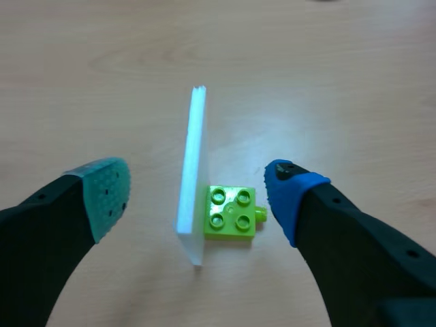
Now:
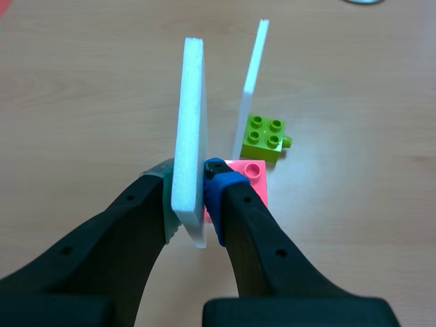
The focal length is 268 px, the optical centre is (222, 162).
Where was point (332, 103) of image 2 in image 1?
[308, 139]
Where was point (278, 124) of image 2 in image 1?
[247, 196]
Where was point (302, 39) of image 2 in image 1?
[261, 57]
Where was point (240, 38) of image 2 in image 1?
[186, 66]
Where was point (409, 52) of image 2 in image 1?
[386, 56]
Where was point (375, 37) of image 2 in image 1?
[345, 43]
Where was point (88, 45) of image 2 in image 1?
out of view
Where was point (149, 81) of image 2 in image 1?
[80, 143]
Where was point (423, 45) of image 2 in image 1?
[400, 46]
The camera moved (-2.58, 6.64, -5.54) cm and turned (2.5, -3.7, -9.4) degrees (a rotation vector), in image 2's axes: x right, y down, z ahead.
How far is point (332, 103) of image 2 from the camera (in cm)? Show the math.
Same point in image 1: (308, 139)
Lens distortion: small
With the camera's turn undone = (308, 139) rotated by (-2.5, 3.7, 9.4) degrees = (329, 166)
Parallax in y = 166 − 103 = 63 px
Pixels from centre = 166 − 162 = 4 px
Depth = (focal length × move down − pixels from centre × move ahead) / parallax = (268 × 6.64 − 4 × (-5.54)) / 63 = (1779.52 − (-22.16)) / 63 = 1801.68 / 63 = 28.6 cm
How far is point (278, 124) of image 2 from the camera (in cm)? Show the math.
Same point in image 1: (247, 196)
Lens distortion: small
With the camera's turn undone = (247, 196) rotated by (-2.5, 3.7, 9.4) degrees = (258, 213)
Parallax in y = 213 − 124 = 89 px
Pixels from centre = 213 − 162 = 51 px
Depth = (focal length × move down − pixels from centre × move ahead) / parallax = (268 × 6.64 − 51 × (-5.54)) / 89 = (1779.52 − (-282.54)) / 89 = 2062.06 / 89 = 23.2 cm
